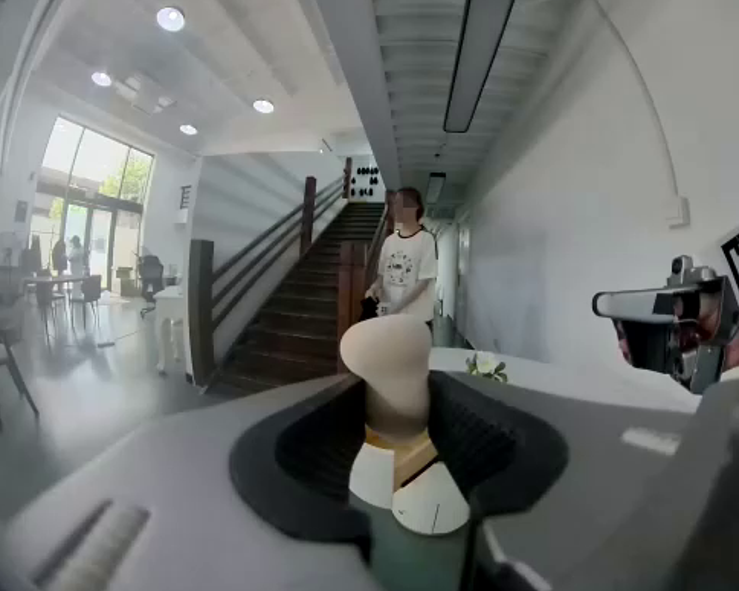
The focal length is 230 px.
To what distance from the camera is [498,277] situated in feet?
6.940

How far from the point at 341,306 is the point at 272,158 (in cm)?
239.4

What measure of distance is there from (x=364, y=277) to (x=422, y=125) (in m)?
1.731

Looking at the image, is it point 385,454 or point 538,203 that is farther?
point 538,203

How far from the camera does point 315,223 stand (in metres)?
4.138

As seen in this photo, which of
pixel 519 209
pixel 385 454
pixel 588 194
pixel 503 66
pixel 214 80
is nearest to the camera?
pixel 385 454

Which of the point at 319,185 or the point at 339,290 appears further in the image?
the point at 319,185

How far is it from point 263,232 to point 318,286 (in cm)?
94.7

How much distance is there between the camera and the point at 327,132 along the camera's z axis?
18.702 feet

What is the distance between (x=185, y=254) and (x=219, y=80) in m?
5.563

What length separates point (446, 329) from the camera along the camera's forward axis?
4.199 metres

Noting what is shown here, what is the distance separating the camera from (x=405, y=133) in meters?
2.075

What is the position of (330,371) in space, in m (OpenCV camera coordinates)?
(-0.342, 0.668, 1.999)

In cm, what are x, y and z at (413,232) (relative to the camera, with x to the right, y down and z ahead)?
(27.6, -40.0, 141.2)

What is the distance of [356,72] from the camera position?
1075 mm

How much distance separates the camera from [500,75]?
41.34 inches

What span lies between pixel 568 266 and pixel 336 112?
21.218ft

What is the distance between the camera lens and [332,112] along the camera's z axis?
4.963 metres

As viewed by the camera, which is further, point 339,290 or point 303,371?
point 303,371

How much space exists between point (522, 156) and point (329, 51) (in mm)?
4549

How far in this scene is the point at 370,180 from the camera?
6.878 meters

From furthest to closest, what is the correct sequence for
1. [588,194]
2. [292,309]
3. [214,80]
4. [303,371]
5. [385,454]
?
[214,80], [292,309], [303,371], [588,194], [385,454]

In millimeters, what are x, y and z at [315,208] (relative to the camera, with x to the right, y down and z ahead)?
(-965, -1486, 3779)
